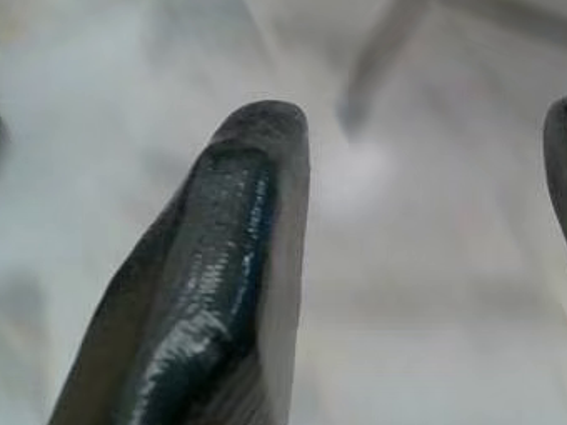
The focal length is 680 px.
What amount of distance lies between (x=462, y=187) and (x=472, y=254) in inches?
3.63

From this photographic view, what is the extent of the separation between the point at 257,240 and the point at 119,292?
0.044 feet

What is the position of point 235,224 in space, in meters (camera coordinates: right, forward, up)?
(-0.005, 0.062, -0.001)

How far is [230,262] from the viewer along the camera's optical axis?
0.06 metres

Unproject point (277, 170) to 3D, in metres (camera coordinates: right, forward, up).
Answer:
(-0.001, 0.069, 0.005)

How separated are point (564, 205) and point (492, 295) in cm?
76.4

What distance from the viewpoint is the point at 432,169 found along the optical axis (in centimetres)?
88.4

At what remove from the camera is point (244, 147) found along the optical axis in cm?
7.0

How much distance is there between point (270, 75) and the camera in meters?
1.00

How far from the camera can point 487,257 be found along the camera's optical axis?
0.83m

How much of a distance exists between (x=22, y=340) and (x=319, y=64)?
21.99 inches

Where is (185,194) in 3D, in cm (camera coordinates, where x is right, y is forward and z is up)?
(-1.0, 6.7, 0.2)

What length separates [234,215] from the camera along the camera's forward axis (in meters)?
0.06

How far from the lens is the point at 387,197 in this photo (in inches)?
34.70

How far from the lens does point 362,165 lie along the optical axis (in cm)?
90.6

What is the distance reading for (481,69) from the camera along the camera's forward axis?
935 mm

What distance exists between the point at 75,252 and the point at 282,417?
891mm
